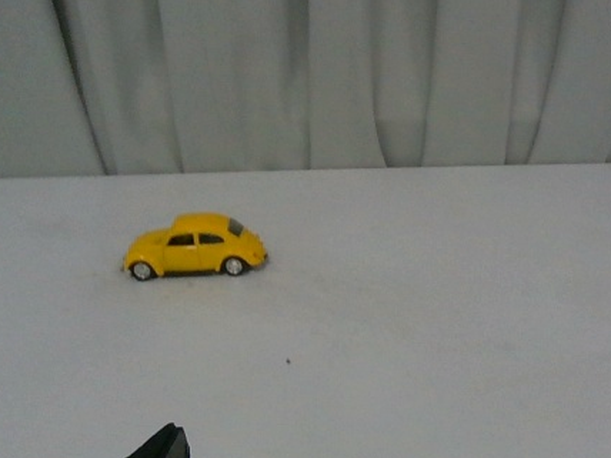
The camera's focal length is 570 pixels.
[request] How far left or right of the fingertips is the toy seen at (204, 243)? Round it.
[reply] Left by 13 cm
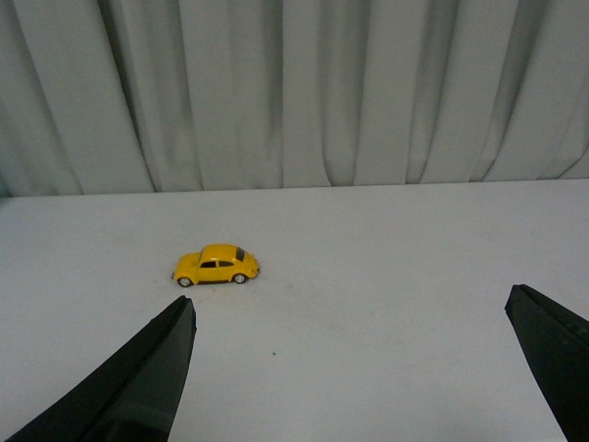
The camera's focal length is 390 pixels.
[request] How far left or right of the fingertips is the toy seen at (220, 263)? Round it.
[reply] Left by 11 cm
